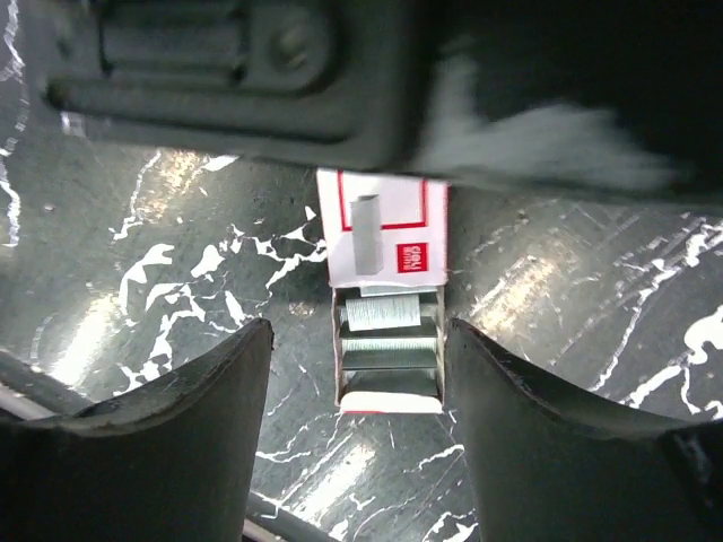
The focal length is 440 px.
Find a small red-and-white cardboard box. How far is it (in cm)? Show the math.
Location: (395, 247)
Endpoints: (333, 291), (443, 291)
Size in the image = 443 − 333 = 110 px
Real size ≈ 3.8 cm
Distance from the camera = focal length × real size ÷ size in the image = 440 × 3.8 ÷ 110 = 15.2 cm
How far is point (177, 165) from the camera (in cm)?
14.7
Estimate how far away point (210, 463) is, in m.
0.09
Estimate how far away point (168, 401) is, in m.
0.08
